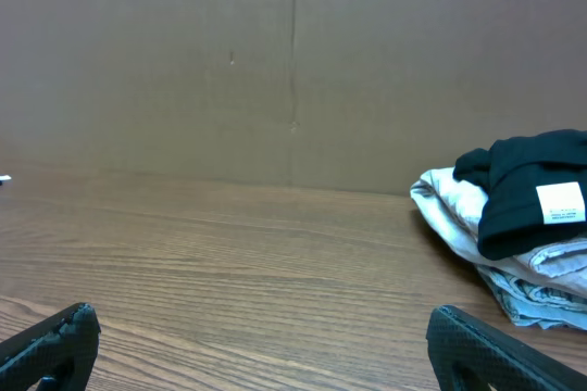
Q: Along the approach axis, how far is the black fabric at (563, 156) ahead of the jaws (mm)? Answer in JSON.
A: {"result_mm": 249}
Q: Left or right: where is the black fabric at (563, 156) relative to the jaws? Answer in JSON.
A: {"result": "right"}
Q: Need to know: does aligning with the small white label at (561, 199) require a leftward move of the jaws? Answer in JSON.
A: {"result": false}
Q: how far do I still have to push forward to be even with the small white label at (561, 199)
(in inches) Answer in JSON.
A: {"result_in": 7.0}
